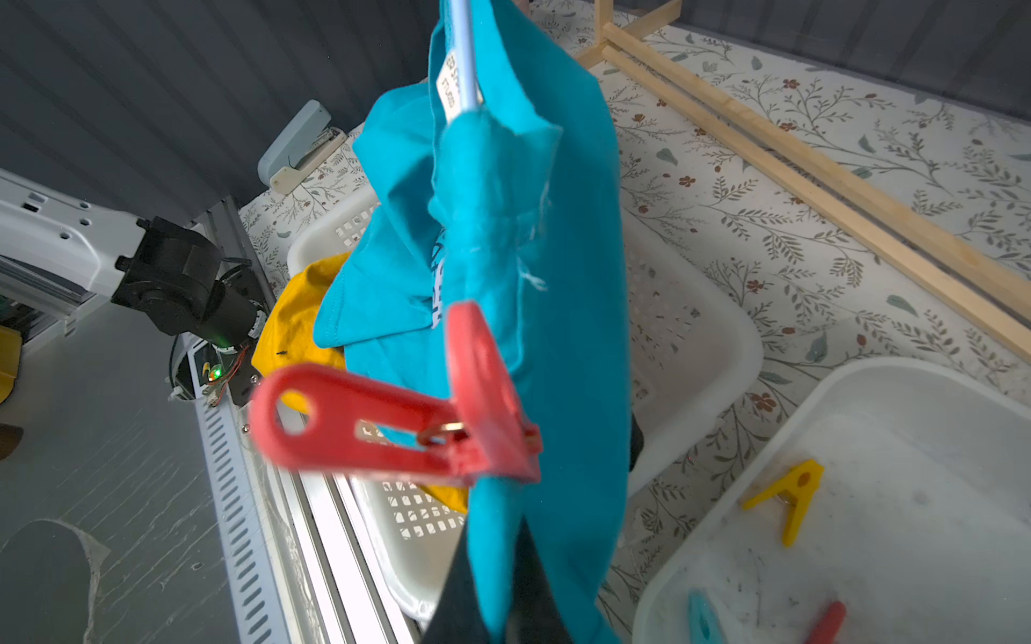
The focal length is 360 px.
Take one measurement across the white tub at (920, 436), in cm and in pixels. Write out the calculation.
Real size ~ 13.6 cm
Opposite edges: (831, 373), (831, 604)
Size in pixels = 604 - 373 = 231 px
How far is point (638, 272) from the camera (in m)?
0.283
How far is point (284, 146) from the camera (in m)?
0.562
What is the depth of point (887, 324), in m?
0.300
